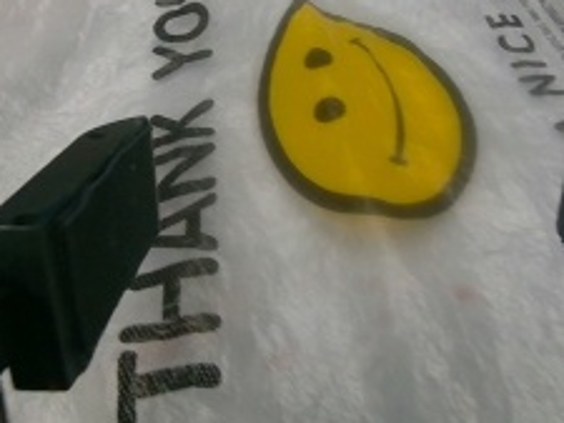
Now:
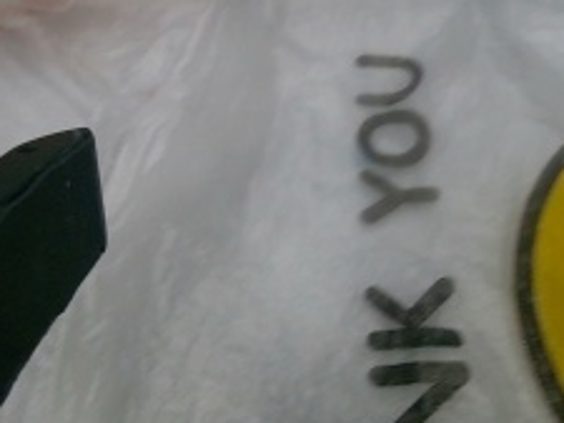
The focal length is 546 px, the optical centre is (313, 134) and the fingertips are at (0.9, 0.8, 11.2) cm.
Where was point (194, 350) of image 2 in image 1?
[10, 165]
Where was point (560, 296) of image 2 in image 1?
[282, 91]
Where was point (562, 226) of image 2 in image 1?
[290, 49]
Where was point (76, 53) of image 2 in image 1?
out of view
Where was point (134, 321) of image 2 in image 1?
out of view
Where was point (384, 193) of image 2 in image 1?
[171, 59]
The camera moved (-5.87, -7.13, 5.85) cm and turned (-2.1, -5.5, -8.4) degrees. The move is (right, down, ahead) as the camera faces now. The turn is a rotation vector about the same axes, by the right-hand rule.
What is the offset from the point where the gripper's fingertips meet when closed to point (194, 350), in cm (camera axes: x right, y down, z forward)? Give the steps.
Match in image 1: (10, 165)
Lens distortion: small
Without the rotation = (10, 165) rotated by (2.1, 5.5, 8.4) degrees = (75, 105)
Shift in y = 105 − 350 = -245 px
Pixels from centre = 105 − 134 = -29 px
Depth = (focal length × move down − pixels from centre × move ahead) / shift = (546 × (-7.13) − (-29) × 5.85) / (-245) = (-3892.98 − (-169.65)) / (-245) = -3723.33 / (-245) = 15.2 cm
Right of the camera = (x − centre x) × depth / focal length = (194 − 313) × 15.2 / 546 = -3.3 cm
Down from the camera = (y − centre y) × depth / focal length = (350 − 134) × 15.2 / 546 = 6.0 cm
From the fingertips = (right, down, depth) − fingertips = (-3.3, 6.0, 15.2) − (0.9, 0.8, 11.2) = (-4.2, 5.2, 4.0) cm
If I closed now, would that point be between the fingertips? no
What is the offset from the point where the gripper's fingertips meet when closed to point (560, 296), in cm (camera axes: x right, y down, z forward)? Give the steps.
Match in image 1: (282, 91)
Lens distortion: small
Without the rotation = (282, 91) rotated by (2.1, 5.5, 8.4) degrees = (342, 71)
Shift in y = 71 − 296 = -225 px
Pixels from centre = 71 − 134 = -63 px
Depth = (focal length × move down − pixels from centre × move ahead) / shift = (546 × (-7.13) − (-63) × 5.85) / (-225) = (-3892.98 − (-368.55)) / (-225) = -3524.43 / (-225) = 15.7 cm
Right of the camera = (x − centre x) × depth / focal length = (560 − 313) × 15.7 / 546 = 7.1 cm
Down from the camera = (y − centre y) × depth / focal length = (296 − 134) × 15.7 / 546 = 4.7 cm
From the fingertips = (right, down, depth) − fingertips = (7.1, 4.7, 15.7) − (0.9, 0.8, 11.2) = (6.2, 3.9, 4.5) cm
If I closed now, would that point be between the fingertips? no
